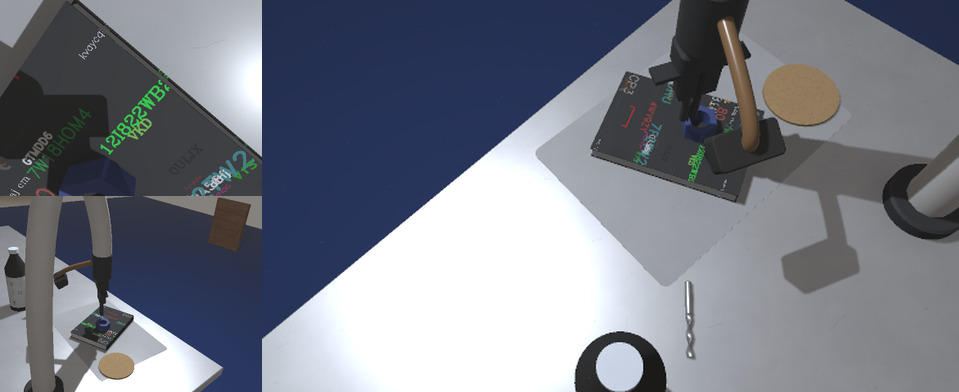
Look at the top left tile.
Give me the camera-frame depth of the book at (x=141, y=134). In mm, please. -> 165 mm
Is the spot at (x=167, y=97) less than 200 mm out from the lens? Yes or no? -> yes
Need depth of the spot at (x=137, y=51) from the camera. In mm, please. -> 167 mm
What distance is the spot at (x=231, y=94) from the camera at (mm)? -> 172 mm
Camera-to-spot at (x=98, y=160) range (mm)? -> 171 mm
